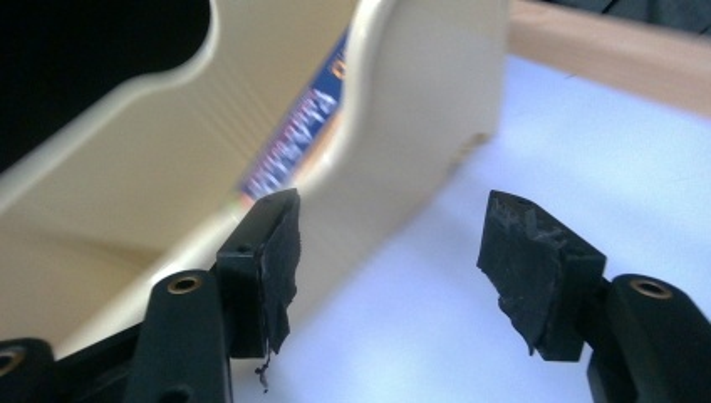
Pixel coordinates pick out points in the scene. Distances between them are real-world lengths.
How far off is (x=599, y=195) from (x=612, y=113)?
0.08 m

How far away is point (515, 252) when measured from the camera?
85 mm

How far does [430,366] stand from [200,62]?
0.27 meters

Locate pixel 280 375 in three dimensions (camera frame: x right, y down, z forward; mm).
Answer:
(-59, 138, 288)

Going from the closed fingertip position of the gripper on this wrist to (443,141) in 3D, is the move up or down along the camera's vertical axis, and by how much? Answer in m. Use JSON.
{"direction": "up", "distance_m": 0.050}

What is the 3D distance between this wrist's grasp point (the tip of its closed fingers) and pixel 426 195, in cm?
20.2

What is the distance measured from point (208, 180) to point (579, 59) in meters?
0.35

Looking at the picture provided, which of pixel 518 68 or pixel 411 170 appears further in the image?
pixel 518 68

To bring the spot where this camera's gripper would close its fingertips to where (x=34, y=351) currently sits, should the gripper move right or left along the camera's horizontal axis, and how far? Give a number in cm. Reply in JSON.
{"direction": "left", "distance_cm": 5.9}

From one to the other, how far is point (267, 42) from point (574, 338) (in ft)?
0.90

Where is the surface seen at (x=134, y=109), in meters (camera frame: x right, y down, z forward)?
(-0.158, -0.066, 0.261)

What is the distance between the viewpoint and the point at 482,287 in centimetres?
26.5

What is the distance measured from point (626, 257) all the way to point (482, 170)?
0.390 ft

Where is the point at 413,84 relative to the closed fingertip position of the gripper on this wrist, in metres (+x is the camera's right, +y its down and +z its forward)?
(0.023, -0.071, 0.089)

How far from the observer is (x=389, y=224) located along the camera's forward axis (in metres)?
0.29

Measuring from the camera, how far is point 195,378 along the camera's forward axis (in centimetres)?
4.8

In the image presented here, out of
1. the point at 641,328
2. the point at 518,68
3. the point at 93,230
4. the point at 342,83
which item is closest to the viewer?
the point at 641,328

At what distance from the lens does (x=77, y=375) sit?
0.194ft

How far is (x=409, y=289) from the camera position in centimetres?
28.3

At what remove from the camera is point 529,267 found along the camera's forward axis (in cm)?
8.0

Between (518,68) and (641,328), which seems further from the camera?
(518,68)

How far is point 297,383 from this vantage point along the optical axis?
280 millimetres

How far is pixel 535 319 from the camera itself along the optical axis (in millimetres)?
78

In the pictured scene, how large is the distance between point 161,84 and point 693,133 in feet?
1.27

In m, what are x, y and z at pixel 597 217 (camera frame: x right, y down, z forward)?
(0.175, 0.012, 0.260)

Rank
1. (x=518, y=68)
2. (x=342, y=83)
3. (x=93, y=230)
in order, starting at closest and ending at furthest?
(x=342, y=83), (x=93, y=230), (x=518, y=68)
